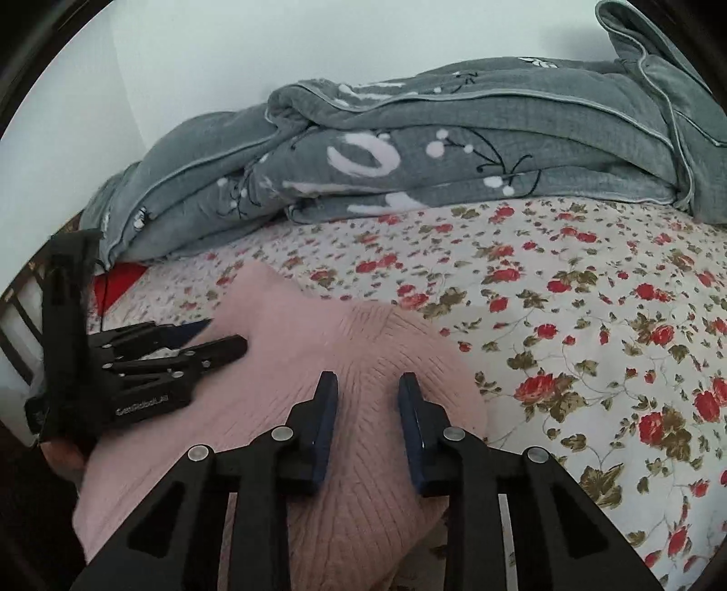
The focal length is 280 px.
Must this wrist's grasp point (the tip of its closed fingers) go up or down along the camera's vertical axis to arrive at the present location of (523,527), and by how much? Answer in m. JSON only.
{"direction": "down", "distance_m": 0.019}

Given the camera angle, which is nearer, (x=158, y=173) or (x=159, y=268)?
(x=158, y=173)

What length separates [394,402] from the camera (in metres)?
0.120

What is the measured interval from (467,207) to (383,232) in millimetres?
105

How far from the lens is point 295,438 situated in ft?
0.244

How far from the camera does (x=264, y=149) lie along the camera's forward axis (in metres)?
0.381

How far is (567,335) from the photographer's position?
0.138 m

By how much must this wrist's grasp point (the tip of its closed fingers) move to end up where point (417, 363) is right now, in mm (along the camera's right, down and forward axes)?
(23, -10, 5)

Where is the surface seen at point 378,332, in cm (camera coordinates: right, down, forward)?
(0.5, 1.3, 15.8)

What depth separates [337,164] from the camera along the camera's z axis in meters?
0.328

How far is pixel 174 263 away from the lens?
0.566 m

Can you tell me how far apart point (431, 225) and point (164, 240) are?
567 mm

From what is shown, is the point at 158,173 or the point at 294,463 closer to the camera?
the point at 294,463

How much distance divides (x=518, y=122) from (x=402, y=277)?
23.2cm

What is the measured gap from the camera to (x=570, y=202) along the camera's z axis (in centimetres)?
24.6

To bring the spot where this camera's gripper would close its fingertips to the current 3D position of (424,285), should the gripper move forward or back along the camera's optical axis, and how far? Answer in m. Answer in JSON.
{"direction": "forward", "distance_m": 0.094}

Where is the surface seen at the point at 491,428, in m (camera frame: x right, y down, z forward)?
(0.058, 0.056, 0.116)

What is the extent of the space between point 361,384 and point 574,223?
26.5 cm

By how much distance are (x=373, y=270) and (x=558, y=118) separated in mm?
281

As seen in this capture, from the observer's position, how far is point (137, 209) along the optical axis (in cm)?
42.3

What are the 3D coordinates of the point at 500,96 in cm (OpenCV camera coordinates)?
(15.2, -24.8, 22.9)

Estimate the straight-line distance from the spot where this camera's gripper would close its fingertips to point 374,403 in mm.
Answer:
10

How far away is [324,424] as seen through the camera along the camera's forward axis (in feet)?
0.287

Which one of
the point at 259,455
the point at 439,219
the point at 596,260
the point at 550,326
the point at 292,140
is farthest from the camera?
the point at 292,140

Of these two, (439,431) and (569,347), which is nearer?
(439,431)

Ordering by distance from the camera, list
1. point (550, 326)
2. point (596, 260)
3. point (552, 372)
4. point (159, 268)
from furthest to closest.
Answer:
point (159, 268), point (596, 260), point (550, 326), point (552, 372)

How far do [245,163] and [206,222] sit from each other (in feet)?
0.458
